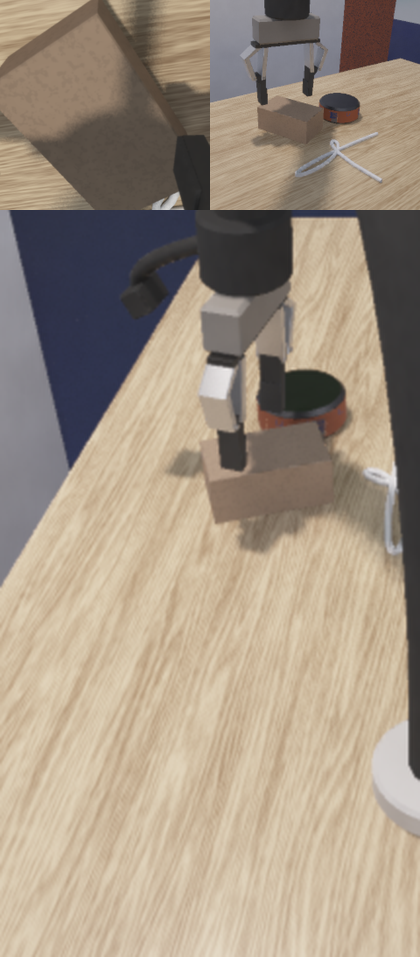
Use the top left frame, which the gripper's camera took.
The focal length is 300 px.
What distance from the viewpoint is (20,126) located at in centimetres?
14.6

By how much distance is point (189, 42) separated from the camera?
17.4 centimetres

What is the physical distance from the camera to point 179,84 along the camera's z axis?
7.36 inches

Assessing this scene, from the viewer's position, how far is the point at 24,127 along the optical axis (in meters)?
0.146

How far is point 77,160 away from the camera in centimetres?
15.6

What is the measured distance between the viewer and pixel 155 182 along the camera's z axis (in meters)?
0.164

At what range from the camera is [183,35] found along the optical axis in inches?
6.75

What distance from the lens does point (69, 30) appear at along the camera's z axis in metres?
0.126
